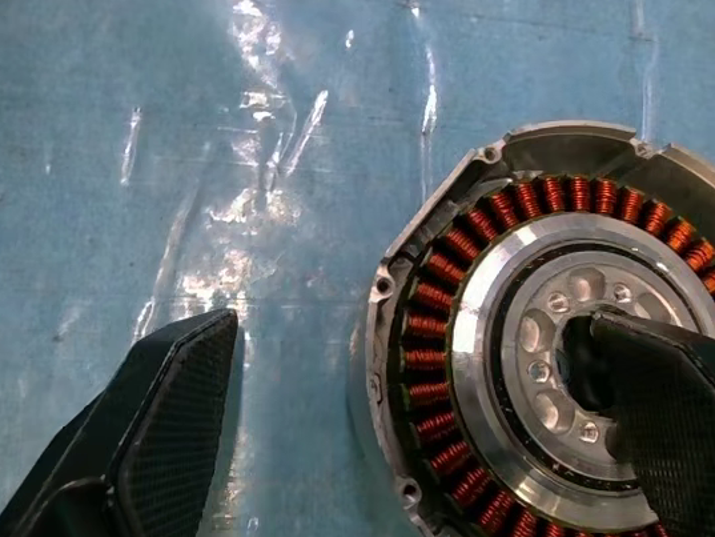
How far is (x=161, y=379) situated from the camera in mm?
70

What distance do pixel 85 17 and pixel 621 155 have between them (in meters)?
0.126

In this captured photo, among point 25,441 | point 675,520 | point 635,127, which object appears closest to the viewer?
point 675,520

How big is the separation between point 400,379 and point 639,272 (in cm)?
5.3

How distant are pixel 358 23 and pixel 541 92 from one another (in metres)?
0.052

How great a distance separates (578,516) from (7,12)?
0.161m

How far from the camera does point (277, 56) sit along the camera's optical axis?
5.18 inches

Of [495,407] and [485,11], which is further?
[485,11]

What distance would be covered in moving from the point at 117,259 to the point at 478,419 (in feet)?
0.267

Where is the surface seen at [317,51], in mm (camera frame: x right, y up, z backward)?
(-10, 55, -134)

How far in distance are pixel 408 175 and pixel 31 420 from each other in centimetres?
9.7

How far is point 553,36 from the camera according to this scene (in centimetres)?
14.9

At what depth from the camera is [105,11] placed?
0.127 metres

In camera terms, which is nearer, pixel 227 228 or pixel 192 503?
pixel 192 503

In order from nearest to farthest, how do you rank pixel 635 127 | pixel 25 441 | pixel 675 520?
pixel 675 520
pixel 25 441
pixel 635 127

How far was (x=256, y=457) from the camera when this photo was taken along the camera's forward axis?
0.107 metres

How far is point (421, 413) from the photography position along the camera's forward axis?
0.094 metres

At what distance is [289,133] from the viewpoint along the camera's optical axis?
0.127m

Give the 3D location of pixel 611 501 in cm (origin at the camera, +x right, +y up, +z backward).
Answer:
(4.5, -4.1, -9.1)

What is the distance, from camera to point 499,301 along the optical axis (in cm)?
9.8

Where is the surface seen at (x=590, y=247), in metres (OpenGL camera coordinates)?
(0.046, 0.004, -0.104)

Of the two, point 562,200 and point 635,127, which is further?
point 635,127

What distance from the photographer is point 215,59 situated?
0.422 feet
